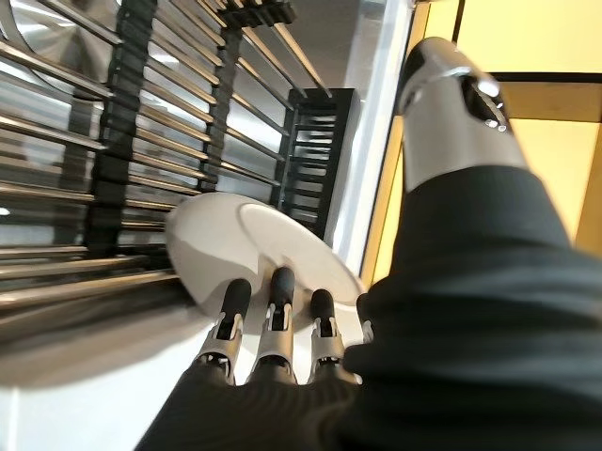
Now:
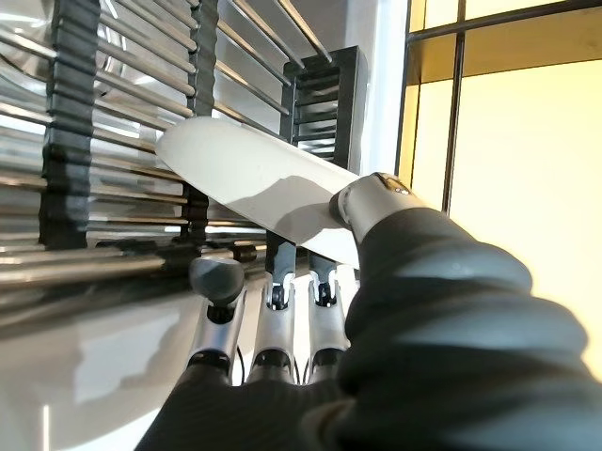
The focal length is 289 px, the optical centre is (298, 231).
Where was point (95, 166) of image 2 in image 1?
[130, 184]
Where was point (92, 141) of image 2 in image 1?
[129, 163]
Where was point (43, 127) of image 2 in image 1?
[94, 152]
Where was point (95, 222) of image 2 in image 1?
[125, 229]
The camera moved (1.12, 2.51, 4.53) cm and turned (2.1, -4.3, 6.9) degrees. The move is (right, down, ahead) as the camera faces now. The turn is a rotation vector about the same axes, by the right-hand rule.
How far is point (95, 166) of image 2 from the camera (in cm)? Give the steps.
Same point in image 1: (130, 184)
Lens distortion: small
With the camera's turn undone = (130, 184) rotated by (-2.1, 4.3, -6.9) degrees = (155, 215)
Parallax in x = 155 − 95 = 60 px
Pixels from centre = 155 − 298 = -143 px
Depth = (focal length × move right − pixels from centre × move ahead) ÷ parallax = (289 × 1.12 − (-143) × 4.53) ÷ 60 = (323.68 − (-647.79)) ÷ 60 = 971.47 ÷ 60 = 16.2 cm
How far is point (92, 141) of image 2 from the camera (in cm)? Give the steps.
Same point in image 1: (129, 163)
Lens distortion: small
With the camera's turn undone = (129, 163) rotated by (-2.1, 4.3, -6.9) degrees = (152, 195)
Parallax in x = 152 − 92 = 60 px
Pixels from centre = 152 − 298 = -146 px
Depth = (focal length × move right − pixels from centre × move ahead) ÷ parallax = (289 × 1.12 − (-146) × 4.53) ÷ 60 = (323.68 − (-661.38)) ÷ 60 = 985.06 ÷ 60 = 16.4 cm
